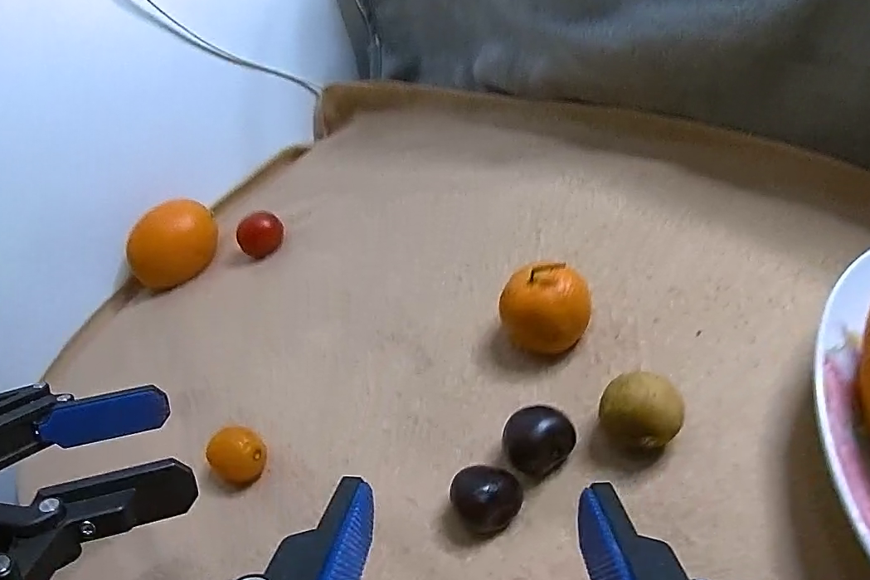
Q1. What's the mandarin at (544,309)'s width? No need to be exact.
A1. Approximately 36 mm.

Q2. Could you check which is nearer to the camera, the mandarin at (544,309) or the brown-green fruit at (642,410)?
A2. The brown-green fruit is nearer.

